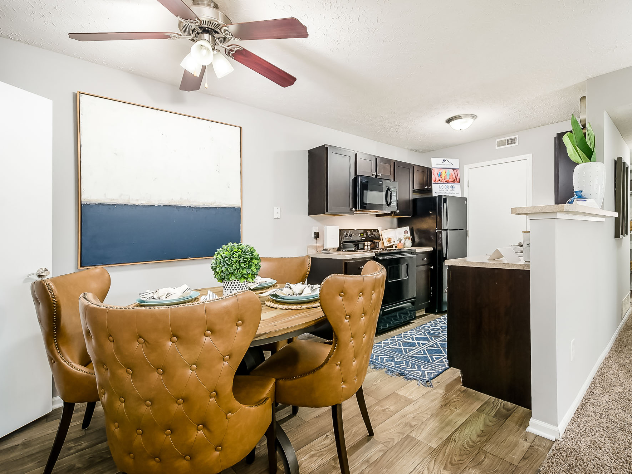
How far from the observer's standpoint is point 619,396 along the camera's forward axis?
2083 mm

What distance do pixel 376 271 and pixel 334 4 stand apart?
1585 mm

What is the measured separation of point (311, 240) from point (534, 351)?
2.58 meters

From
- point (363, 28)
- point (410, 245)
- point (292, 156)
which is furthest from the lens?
point (410, 245)

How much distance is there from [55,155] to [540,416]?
3631 millimetres

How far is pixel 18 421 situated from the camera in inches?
76.8

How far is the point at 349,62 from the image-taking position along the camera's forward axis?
8.08 ft

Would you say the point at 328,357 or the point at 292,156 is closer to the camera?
the point at 328,357

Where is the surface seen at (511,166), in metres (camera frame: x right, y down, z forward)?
(2.76, -0.99, 4.32)

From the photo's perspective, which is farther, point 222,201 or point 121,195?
point 222,201

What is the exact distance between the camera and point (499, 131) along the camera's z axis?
4.20m

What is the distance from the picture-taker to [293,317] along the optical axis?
56.7 inches

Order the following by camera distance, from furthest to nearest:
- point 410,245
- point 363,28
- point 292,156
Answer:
1. point 410,245
2. point 292,156
3. point 363,28

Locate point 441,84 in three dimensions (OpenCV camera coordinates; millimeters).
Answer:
(1151, -1397, 2829)

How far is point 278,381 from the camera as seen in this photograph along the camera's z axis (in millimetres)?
1459

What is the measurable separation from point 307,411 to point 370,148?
12.0 feet

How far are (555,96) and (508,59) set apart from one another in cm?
108

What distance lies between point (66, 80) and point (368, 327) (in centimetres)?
281

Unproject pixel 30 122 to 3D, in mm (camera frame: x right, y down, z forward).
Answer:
(-1806, -725, 2039)

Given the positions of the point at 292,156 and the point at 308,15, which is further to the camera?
the point at 292,156

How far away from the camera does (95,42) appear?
2219mm

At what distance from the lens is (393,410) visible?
2045 millimetres

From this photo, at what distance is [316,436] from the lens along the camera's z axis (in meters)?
1.81
